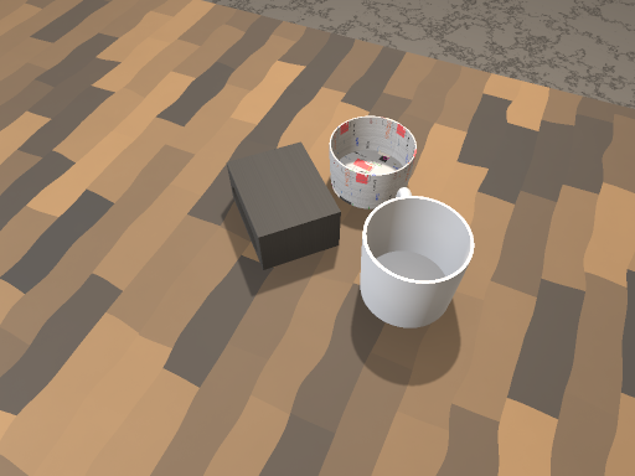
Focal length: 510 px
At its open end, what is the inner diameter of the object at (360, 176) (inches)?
3
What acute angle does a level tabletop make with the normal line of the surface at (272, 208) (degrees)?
90
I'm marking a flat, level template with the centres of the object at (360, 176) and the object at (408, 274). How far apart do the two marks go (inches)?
5
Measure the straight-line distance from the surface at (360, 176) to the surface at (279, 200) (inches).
3
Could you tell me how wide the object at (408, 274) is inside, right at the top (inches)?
3
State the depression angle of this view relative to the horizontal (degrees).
53
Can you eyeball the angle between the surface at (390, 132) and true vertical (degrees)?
1
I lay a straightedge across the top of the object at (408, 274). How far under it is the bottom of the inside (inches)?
3
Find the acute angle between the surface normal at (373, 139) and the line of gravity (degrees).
87
